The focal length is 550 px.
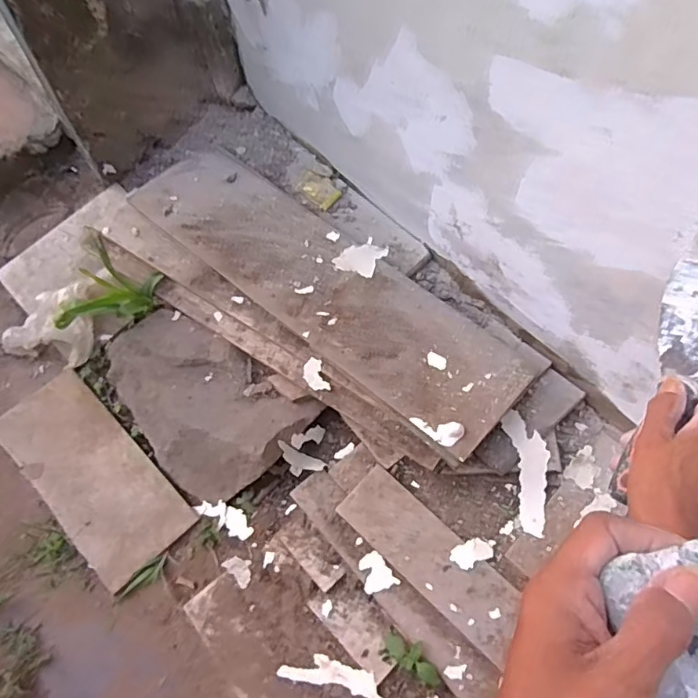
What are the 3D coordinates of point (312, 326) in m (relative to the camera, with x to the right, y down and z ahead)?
(-0.043, -0.026, 0.679)

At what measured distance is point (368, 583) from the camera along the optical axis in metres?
0.607

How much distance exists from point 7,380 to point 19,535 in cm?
23.9

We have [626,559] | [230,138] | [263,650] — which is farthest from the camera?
[230,138]

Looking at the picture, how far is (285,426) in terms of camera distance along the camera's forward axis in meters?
0.687

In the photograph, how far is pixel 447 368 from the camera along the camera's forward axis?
637 mm

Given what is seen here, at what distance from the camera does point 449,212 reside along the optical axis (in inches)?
26.64

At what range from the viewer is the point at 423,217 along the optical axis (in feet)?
2.394

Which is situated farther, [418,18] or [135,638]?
[135,638]

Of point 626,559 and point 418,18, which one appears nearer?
point 626,559

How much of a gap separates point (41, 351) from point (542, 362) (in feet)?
2.347

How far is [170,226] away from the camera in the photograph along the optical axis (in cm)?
78.1

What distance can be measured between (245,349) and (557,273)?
0.391 metres

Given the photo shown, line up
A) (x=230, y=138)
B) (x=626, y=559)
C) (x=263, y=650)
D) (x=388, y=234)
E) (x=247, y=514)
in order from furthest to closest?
(x=230, y=138), (x=388, y=234), (x=247, y=514), (x=263, y=650), (x=626, y=559)

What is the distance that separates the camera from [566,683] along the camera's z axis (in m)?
0.201

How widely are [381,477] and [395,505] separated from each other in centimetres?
3.8

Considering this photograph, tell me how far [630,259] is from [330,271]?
14.18 inches

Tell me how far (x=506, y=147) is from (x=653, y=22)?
180mm

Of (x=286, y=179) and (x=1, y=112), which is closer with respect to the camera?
(x=286, y=179)

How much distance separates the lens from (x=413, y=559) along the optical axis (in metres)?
0.605

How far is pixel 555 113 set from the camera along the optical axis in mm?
473

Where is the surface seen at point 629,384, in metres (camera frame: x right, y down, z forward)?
(0.314, 0.041, 0.596)

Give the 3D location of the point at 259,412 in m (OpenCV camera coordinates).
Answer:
(-0.112, 0.082, 0.697)
